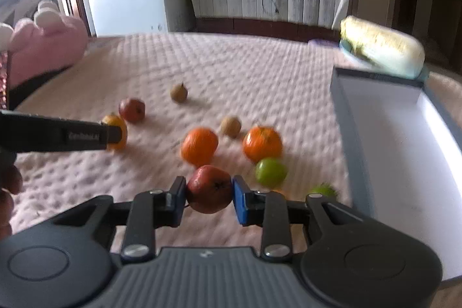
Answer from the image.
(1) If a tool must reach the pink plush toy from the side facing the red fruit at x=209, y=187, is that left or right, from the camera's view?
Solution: right
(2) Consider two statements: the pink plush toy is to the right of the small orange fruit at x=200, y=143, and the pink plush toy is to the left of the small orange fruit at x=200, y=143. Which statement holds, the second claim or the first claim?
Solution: the second claim
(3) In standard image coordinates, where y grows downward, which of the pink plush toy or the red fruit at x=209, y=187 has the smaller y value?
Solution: the pink plush toy
